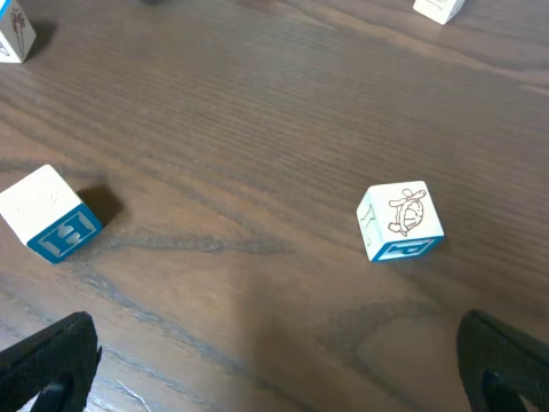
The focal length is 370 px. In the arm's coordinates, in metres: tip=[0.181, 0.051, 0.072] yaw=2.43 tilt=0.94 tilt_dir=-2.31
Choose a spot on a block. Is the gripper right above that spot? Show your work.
Block: pixel (54, 223)
Spot straight below the gripper: (263, 372)
Gap right in the picture ~ -0.096 m
Gap up in the picture ~ 0.057 m
Picture right, in the arm's axes = (cos(yaw), sin(yaw)) = (cos(2.43), sin(2.43)) = (-0.757, 0.653)
Picture up, in the arm's axes = (-sin(yaw), cos(yaw)) = (-0.653, -0.757)
Move = gap right * picture right + gap up * picture up = -0.096 * (-0.757, 0.653) + 0.057 * (-0.653, -0.757) = (0.035, -0.106) m
New position = tip + move = (0.181, 0.051) + (0.035, -0.106) = (0.216, -0.055) m
Distance to move = sqrt(0.035**2 + (-0.106)**2) = 0.112 m
Lined up (within 0.02 m)? 0.112 >= 0.02, so no
